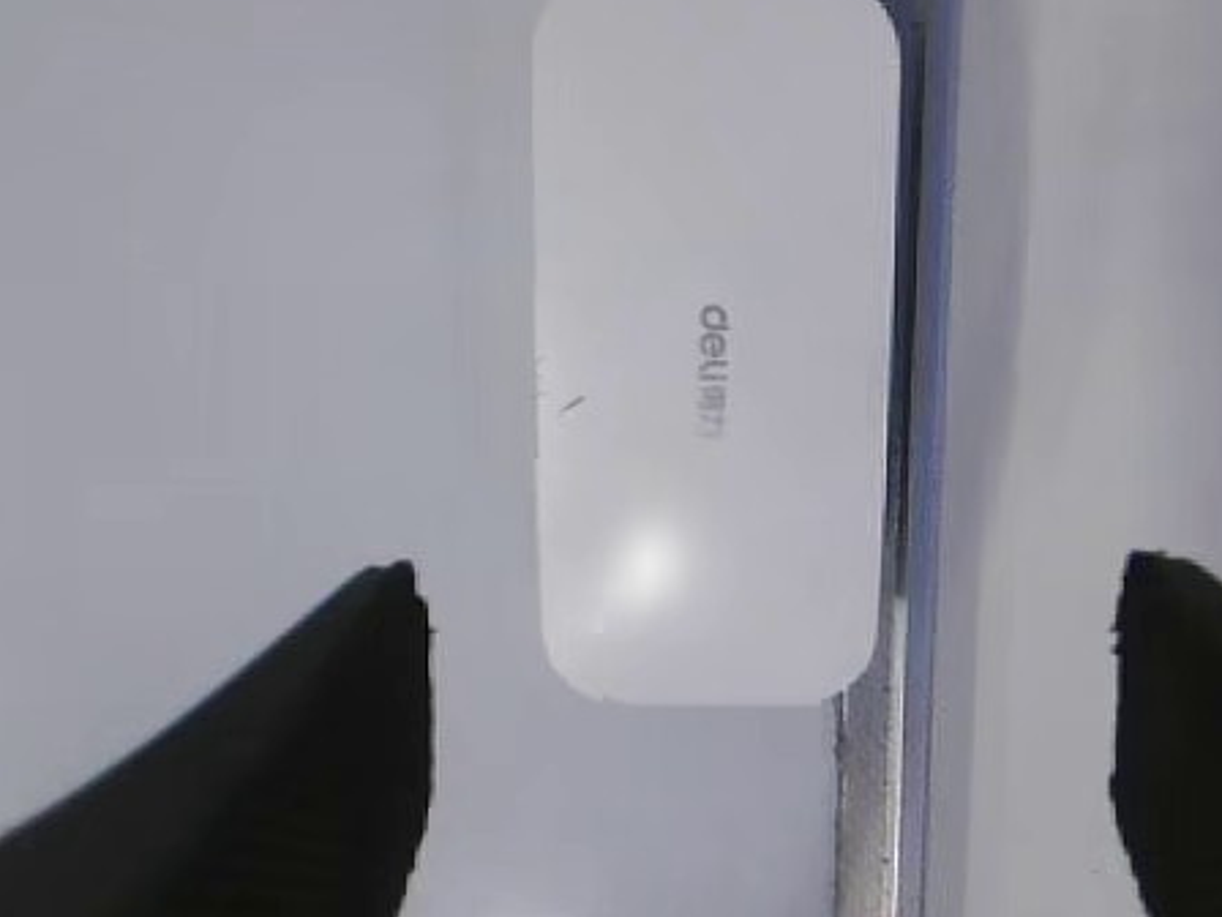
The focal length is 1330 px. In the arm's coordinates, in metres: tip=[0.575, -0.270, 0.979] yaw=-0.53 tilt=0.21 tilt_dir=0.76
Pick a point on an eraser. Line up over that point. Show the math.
Eraser: pixel (710, 402)
Spot straight below the gripper: (718, 355)
Error right in the image ≈ -0.001 m
Error up in the image ≈ -0.009 m
Image right, in the arm's axes = (cos(yaw), sin(yaw)) = (cos(-0.53), sin(-0.53)) = (0.863, -0.506)
Image up, in the arm's axes = (-sin(yaw), cos(yaw)) = (0.506, 0.863)
Move = error right × image right + error up × image up = -0.001 × (0.863, -0.506) + (-0.009) × (0.506, 0.863) = (-0.005, -0.007) m
Goal = tip + move = (0.575, -0.270) + (-0.005, -0.007) = (0.570, -0.277) m
Length of the move = √((-0.005)² + (-0.007)²) = 0.009 m
Lined up already (within 0.02 m)? 0.009 < 0.02, so yes
